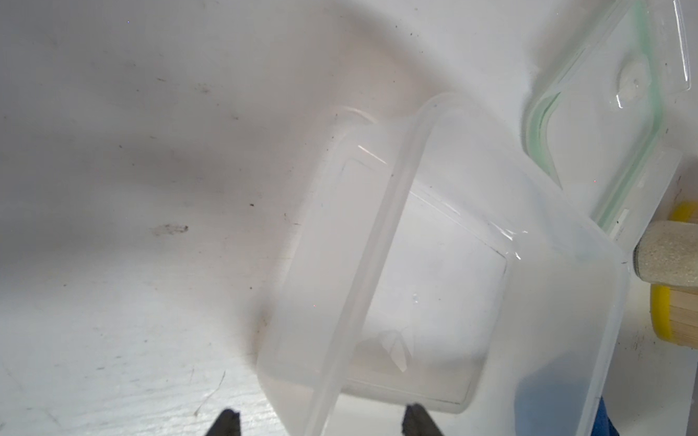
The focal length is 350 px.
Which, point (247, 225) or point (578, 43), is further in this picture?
point (578, 43)

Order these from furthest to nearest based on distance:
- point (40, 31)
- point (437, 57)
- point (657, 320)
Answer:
1. point (657, 320)
2. point (437, 57)
3. point (40, 31)

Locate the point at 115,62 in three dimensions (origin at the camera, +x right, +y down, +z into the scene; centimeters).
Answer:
(-8.4, -5.3, 12.0)

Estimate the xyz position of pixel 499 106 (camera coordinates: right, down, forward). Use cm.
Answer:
(9.9, -6.9, 24.7)

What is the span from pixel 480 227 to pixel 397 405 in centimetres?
12.0

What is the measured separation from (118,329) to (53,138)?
6.8 centimetres

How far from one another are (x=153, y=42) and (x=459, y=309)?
0.717 ft

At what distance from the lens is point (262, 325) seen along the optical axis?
0.525 feet

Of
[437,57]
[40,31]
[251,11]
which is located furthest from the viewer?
[437,57]

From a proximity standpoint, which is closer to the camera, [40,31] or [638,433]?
[40,31]

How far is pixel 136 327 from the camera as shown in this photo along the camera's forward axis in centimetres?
13.0

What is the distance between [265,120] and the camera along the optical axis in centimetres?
15.4

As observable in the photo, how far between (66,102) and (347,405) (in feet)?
0.600

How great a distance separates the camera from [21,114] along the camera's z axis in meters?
0.106

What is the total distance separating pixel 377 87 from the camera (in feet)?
0.613

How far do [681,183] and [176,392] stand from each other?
1.869 feet

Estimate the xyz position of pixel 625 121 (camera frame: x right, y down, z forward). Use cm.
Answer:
(25.7, -8.4, 35.7)

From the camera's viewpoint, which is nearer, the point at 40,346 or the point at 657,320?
the point at 40,346

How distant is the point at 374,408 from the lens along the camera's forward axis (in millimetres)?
203

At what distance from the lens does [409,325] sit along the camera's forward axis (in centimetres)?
21.4

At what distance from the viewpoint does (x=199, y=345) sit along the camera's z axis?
0.145 metres

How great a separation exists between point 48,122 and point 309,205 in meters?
0.104

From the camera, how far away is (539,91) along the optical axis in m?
0.273
